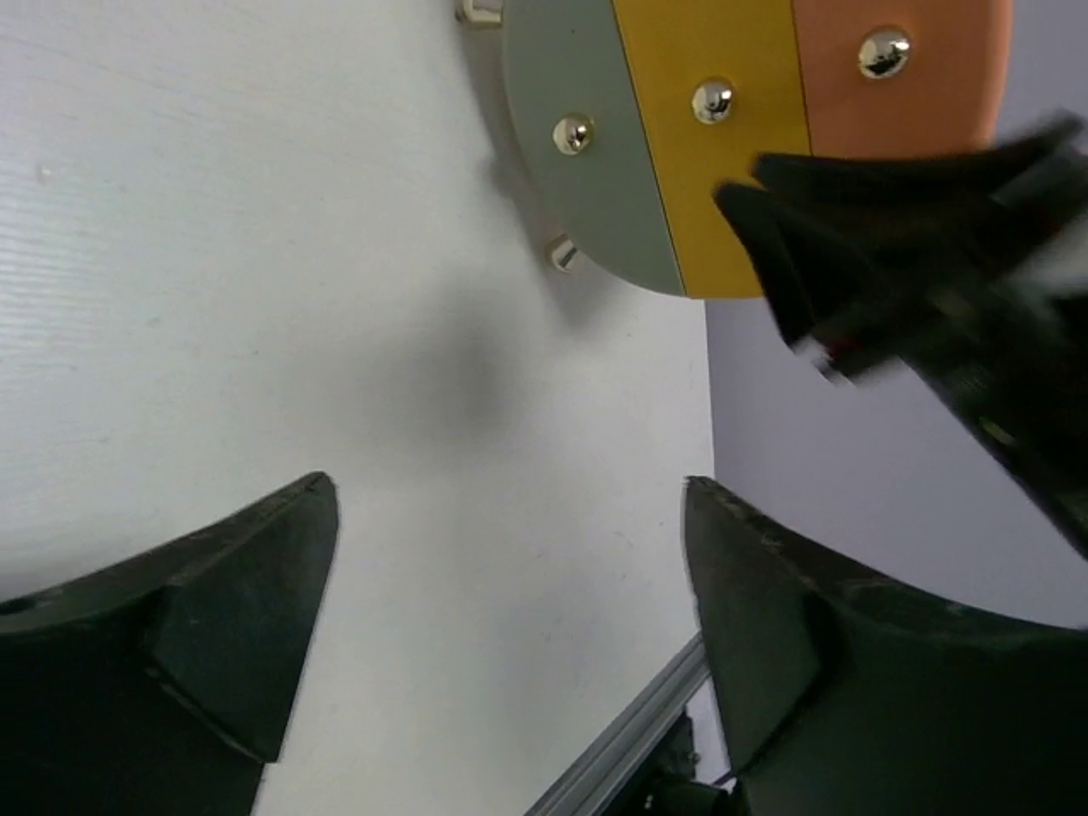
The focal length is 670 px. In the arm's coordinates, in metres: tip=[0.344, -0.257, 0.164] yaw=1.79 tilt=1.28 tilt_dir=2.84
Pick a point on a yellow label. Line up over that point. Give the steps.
Yellow label: pixel (682, 43)
Going straight down, the gripper lands at: (145, 485)
Error right in the image ≈ 0.163 m
Error up in the image ≈ 0.208 m
Image right, in the arm's axes = (cos(yaw), sin(yaw)) = (cos(1.79), sin(1.79)) = (-0.217, 0.976)
Image up, in the arm's axes = (-sin(yaw), cos(yaw)) = (-0.976, -0.217)
Move = error right · image right + error up · image up = 0.163 · (-0.217, 0.976) + 0.208 · (-0.976, -0.217) = (-0.238, 0.114) m
Target = tip + move = (0.344, -0.257) + (-0.238, 0.114) = (0.106, -0.143) m
Distance to move = √((-0.238)² + 0.114²) = 0.264 m
Lined up to begin with (within 0.02 m)? 0.264 ≥ 0.02, so no
